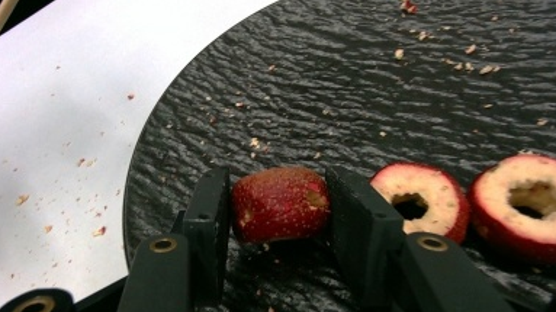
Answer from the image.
open gripper how much for the red fruit chunk at x=279, y=196?
1. 5.9 centimetres 2. 2.8 centimetres

2

Give the 3D distance separating the black plate at x=298, y=83 and the red fruit chunk at x=279, y=196.
1. 12.5 centimetres 2. 18.5 centimetres 3. 8.4 centimetres 4. 27.5 centimetres

3

Could you figure out which of the red fruit chunk at x=279, y=196 and the black plate at x=298, y=83 is farther away?
1. the red fruit chunk 2. the black plate

2

